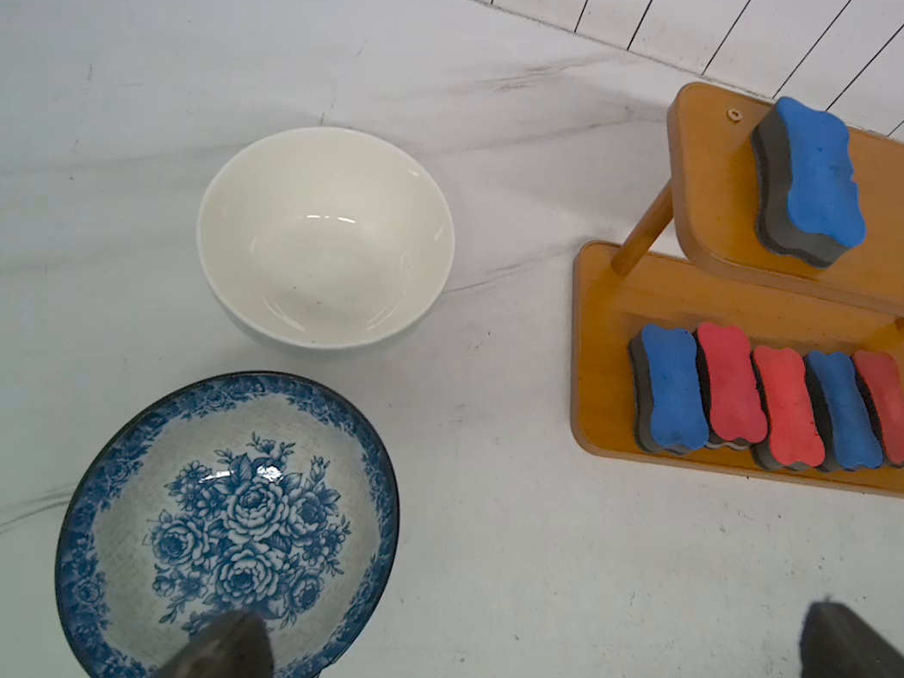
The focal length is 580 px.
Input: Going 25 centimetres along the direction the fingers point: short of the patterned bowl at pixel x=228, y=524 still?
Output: no
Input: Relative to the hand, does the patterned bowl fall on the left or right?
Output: left
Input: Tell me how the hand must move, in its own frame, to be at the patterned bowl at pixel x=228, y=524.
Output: left 13.1 centimetres, then down 11.4 centimetres, then forward 12.9 centimetres
